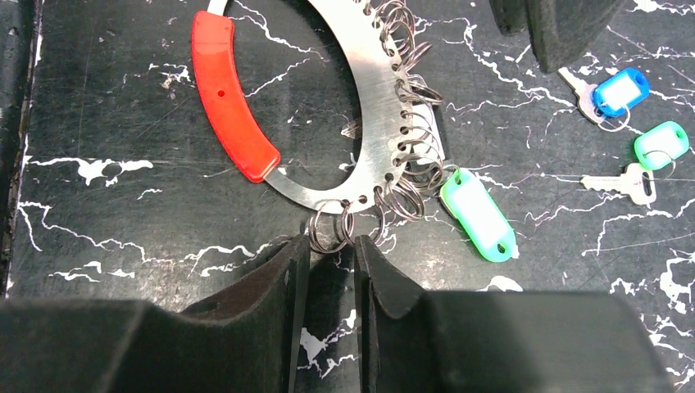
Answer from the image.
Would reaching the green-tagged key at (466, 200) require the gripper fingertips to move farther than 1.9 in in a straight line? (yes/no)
Yes.
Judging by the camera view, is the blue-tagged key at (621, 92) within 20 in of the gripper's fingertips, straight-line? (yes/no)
Yes.
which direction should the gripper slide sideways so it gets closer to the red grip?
Left.
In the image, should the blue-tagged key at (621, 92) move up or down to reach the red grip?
Down.
